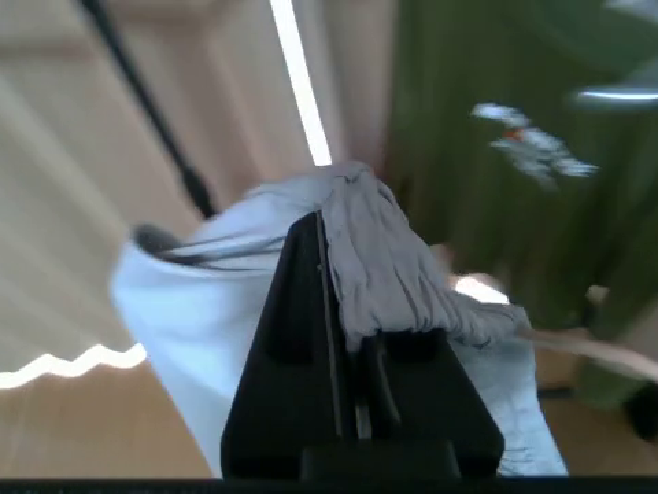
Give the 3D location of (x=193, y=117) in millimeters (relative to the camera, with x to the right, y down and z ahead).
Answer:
(-222, -211, 718)

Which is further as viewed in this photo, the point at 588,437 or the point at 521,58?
the point at 588,437

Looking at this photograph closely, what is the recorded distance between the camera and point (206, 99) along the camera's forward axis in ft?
2.33

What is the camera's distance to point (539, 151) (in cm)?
56.0

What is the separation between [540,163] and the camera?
57.0 cm

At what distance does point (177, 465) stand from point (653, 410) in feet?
3.90

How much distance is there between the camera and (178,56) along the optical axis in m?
0.64

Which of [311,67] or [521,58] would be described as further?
[311,67]

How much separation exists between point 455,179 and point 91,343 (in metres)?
1.17

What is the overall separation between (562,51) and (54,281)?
1.11m

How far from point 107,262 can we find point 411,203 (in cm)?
70.1

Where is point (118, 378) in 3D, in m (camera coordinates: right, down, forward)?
(-0.682, 0.422, 1.403)

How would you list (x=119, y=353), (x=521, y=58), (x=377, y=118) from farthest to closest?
1. (x=119, y=353)
2. (x=377, y=118)
3. (x=521, y=58)

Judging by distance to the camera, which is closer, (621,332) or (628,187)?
(628,187)

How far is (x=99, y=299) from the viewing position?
3.736 feet

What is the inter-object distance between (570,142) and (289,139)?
1.400 ft

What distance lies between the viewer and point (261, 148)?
82.1 centimetres

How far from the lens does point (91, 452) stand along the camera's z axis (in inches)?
50.85

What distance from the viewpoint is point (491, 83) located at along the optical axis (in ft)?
1.78

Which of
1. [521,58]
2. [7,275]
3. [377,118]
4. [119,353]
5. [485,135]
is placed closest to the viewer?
[521,58]

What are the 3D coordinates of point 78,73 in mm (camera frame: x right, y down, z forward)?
(-371, -257, 639)

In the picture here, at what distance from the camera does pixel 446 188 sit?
74.4 centimetres

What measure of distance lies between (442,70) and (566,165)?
0.19 meters
